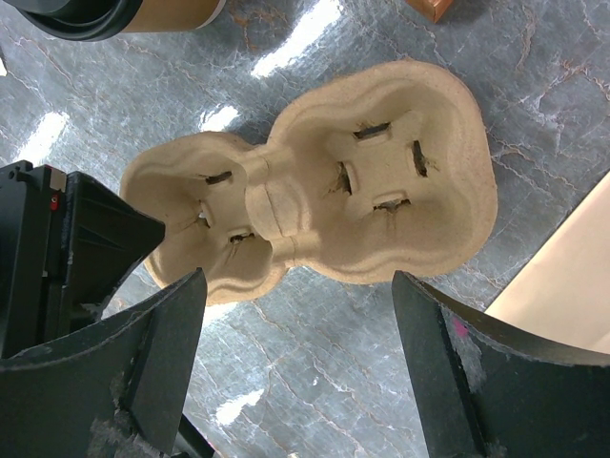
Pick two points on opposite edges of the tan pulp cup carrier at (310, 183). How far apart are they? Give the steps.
Real size ≈ 9.8 cm
Edges: (285, 109), (343, 281)
Apparent size = √((343 − 285)² + (281 − 109)²) = 182 px
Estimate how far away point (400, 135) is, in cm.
20.8
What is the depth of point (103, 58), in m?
0.27
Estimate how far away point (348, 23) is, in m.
0.21
